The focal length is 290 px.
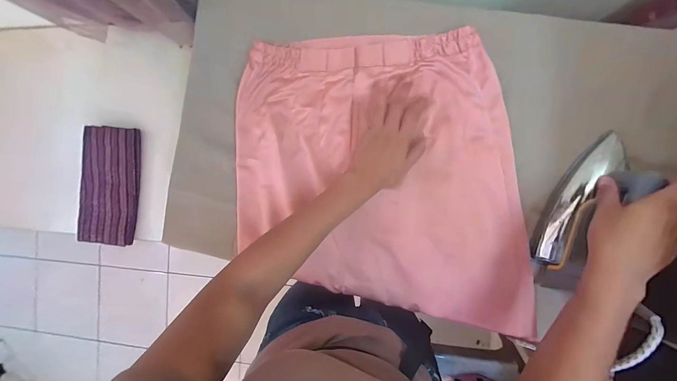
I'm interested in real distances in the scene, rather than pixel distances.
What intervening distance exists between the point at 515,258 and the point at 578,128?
0.675 ft

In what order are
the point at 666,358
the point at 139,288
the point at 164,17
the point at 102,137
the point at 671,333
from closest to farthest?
the point at 671,333 < the point at 666,358 < the point at 164,17 < the point at 102,137 < the point at 139,288

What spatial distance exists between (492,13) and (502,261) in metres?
0.382

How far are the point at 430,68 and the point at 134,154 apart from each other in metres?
0.671

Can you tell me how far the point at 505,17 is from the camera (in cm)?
44.7

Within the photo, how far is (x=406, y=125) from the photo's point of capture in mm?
419

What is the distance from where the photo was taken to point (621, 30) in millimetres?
396

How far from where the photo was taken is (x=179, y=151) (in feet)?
1.791

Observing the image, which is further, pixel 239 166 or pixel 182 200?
pixel 182 200

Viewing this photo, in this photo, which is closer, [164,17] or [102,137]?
[164,17]

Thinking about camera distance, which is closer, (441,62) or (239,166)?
(441,62)

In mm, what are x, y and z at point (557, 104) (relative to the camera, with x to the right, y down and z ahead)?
(316, -124, 422)

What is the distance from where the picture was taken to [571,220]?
40.9cm

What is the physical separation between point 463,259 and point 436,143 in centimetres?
18.0

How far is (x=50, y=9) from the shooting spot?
55.6cm

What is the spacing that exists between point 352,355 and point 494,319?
0.742ft

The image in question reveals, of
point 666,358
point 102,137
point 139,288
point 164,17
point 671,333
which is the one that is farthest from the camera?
point 139,288

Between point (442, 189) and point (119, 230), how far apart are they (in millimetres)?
721

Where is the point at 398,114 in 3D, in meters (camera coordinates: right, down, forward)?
(0.085, -0.109, 0.420)

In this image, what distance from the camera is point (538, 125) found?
1.416 ft

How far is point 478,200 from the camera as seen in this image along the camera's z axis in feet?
1.436

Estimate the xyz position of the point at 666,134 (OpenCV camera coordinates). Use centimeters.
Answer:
(44.8, -7.7, 40.0)

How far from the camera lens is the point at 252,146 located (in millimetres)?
494
